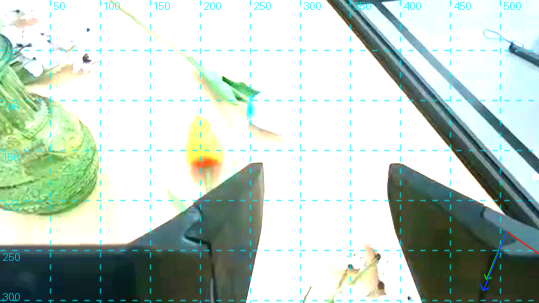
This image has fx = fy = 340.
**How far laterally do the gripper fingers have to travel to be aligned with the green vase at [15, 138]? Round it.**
left by 18 cm

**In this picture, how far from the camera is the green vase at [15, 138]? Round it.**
20 cm

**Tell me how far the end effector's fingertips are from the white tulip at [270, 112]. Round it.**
21 cm

